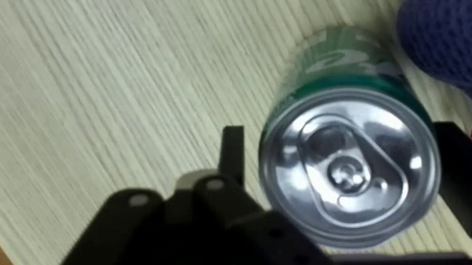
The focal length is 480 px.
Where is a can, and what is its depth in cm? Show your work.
Position in the image: (348, 144)
Endpoints: (263, 189), (416, 98)
Apparent size = √((416 − 263)² + (189 − 98)²) = 178 px
Real size ≈ 5.5 cm
Distance from the camera = focal length × real size / apparent size = 480 × 5.5 / 178 = 14.8 cm
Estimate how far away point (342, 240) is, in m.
0.151
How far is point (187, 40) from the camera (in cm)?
24.5
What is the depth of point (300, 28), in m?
0.236
